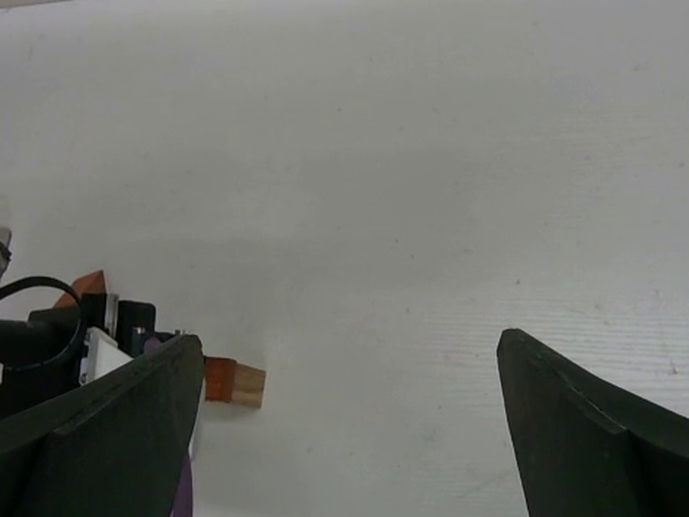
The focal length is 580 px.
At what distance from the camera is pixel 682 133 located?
43.9 centimetres

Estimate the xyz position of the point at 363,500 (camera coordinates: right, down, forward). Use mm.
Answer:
(14, 177, 416)

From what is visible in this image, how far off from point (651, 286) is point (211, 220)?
366mm

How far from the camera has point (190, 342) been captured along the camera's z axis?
143 mm

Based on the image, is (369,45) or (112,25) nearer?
(369,45)

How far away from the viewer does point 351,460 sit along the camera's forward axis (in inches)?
16.81

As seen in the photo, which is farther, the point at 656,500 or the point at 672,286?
the point at 672,286

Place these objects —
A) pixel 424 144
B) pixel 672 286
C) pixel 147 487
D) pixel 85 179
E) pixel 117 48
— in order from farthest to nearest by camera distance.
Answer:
pixel 117 48 → pixel 85 179 → pixel 424 144 → pixel 672 286 → pixel 147 487

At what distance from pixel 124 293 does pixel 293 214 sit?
168mm

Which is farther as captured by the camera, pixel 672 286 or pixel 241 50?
pixel 241 50

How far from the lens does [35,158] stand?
23.54 inches

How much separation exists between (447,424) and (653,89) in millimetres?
316

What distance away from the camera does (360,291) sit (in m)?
0.466

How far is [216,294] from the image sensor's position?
1.634 ft

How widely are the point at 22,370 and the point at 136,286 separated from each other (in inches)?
9.68

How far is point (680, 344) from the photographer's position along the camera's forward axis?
39.3 centimetres

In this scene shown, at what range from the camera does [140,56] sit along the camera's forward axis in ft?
1.983

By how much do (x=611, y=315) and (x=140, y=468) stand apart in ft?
1.251

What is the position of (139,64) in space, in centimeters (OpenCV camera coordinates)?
(-21.1, -19.9, 60.1)

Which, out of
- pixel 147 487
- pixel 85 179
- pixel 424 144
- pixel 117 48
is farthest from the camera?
pixel 117 48

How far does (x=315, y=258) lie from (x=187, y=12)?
0.316 m

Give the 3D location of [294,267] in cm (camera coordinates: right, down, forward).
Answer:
(-4.1, 0.8, 48.8)

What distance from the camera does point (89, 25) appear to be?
0.637 m
